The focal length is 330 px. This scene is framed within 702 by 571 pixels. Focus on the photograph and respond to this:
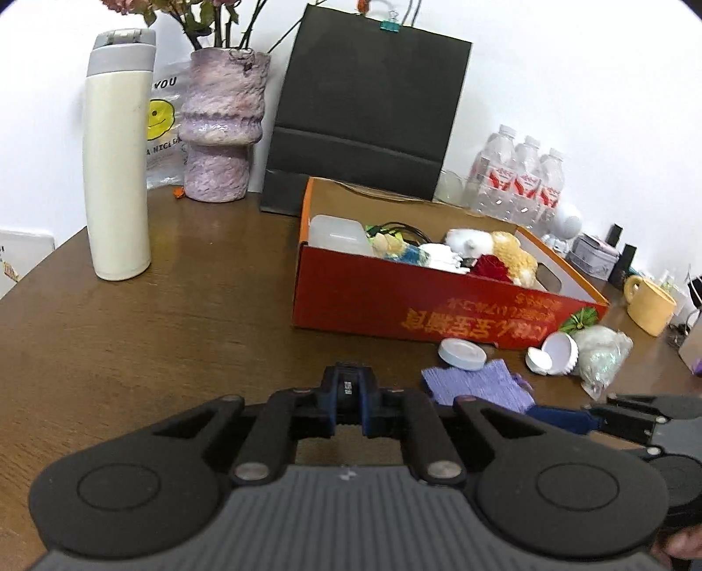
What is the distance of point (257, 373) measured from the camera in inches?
8.29

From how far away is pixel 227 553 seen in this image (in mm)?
36

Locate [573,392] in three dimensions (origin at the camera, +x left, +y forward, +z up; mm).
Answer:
(-215, 252, -93)

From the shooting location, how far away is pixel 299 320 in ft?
0.825

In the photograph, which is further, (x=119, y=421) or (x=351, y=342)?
(x=351, y=342)

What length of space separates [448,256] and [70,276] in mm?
420

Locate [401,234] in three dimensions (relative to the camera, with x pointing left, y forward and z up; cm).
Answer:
(-7.2, 45.1, 8.5)

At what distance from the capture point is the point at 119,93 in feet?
0.555

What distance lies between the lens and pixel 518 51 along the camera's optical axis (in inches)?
16.70

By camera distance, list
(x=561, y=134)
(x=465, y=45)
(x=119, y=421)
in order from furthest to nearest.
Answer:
(x=561, y=134) > (x=465, y=45) > (x=119, y=421)

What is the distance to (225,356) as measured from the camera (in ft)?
0.709

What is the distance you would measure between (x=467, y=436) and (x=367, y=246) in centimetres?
26.0

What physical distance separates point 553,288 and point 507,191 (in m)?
0.246

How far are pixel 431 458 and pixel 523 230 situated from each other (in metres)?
0.476

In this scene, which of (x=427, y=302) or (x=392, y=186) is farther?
(x=392, y=186)

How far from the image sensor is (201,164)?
16.91 inches

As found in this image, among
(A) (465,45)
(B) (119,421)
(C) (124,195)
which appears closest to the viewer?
(B) (119,421)

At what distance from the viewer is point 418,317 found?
0.839 ft

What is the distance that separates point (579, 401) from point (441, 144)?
14.95 inches

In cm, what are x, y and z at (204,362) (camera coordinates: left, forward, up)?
(10.0, 20.6, -4.6)

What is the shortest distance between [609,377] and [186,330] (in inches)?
15.04

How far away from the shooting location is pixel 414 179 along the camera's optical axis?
0.460 metres
